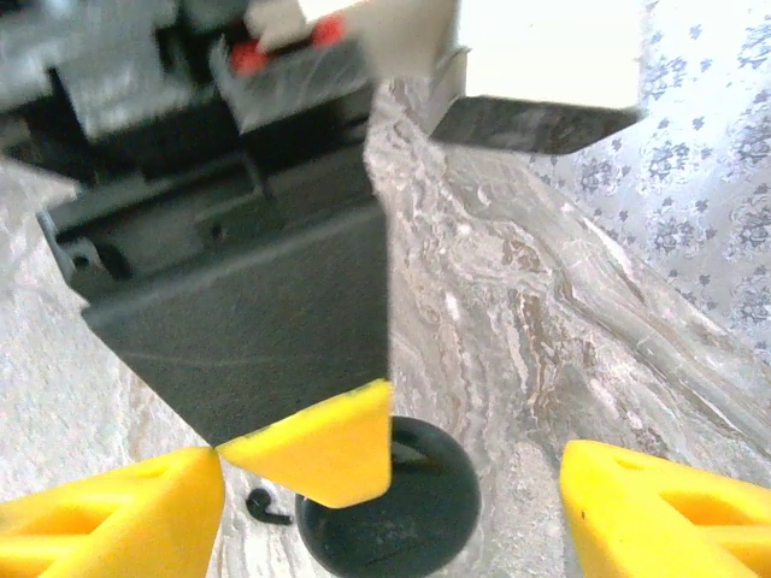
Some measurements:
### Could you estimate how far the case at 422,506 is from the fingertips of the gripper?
2.8 cm

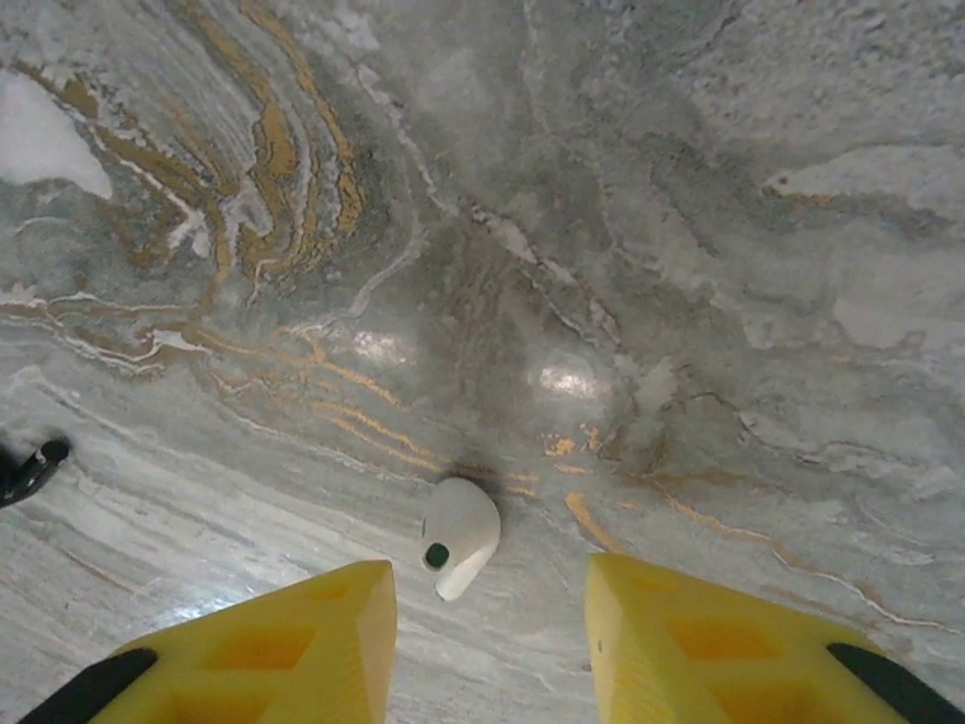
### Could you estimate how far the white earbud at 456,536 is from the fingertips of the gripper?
1.3 cm

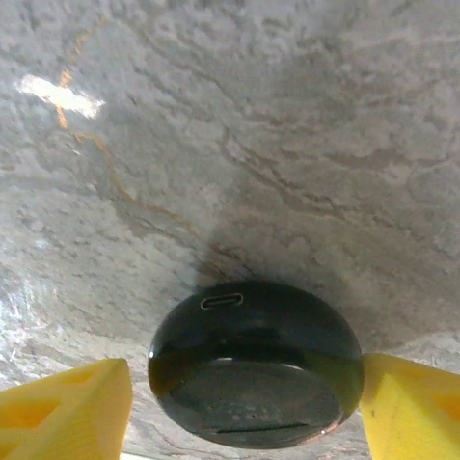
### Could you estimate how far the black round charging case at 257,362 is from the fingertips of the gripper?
2.5 cm

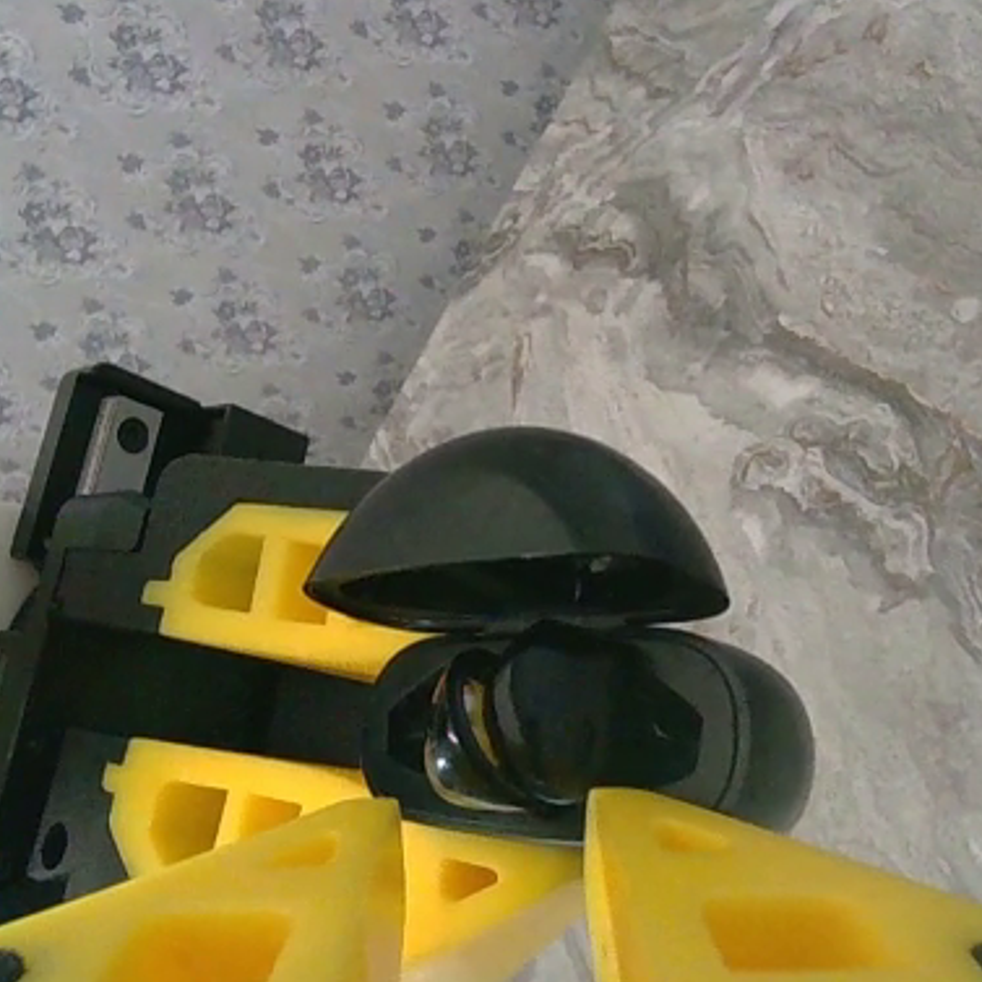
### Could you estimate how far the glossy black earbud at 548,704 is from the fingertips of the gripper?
1.3 cm

